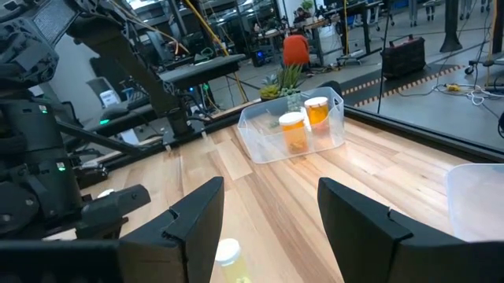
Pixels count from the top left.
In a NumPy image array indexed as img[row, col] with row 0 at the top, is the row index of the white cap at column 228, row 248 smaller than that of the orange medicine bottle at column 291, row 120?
No
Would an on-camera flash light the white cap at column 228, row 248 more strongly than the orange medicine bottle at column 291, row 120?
Yes
